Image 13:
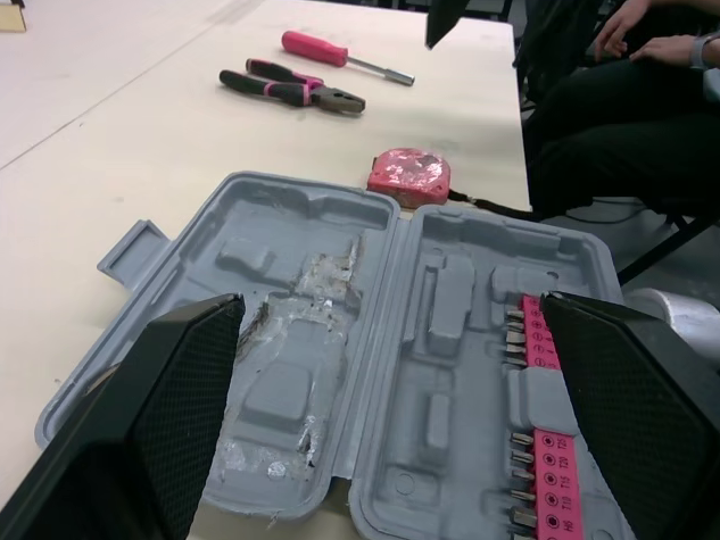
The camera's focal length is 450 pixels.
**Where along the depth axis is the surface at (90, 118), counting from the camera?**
39.7 cm

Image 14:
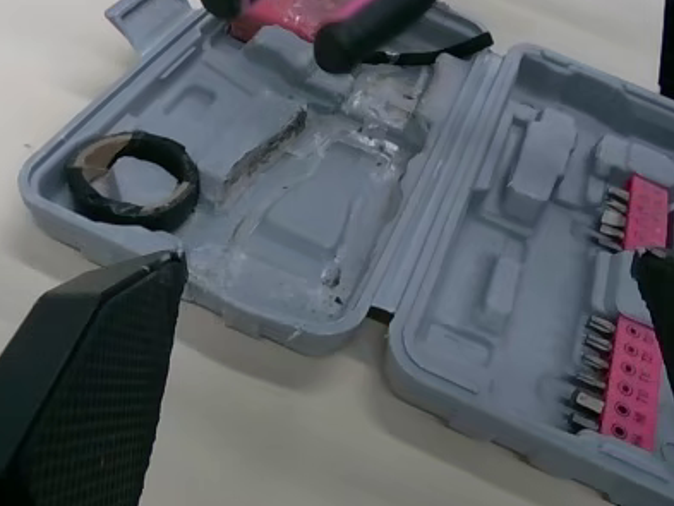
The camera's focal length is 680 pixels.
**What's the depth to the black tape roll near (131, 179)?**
23.4 cm

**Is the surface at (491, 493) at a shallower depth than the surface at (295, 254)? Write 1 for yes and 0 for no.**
1

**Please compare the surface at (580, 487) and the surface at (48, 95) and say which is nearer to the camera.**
The surface at (580, 487)

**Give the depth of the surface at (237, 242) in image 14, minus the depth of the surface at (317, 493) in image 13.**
6.6 cm

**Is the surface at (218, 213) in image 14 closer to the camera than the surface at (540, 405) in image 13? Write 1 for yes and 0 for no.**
0

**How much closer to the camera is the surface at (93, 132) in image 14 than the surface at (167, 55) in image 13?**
27.3 cm

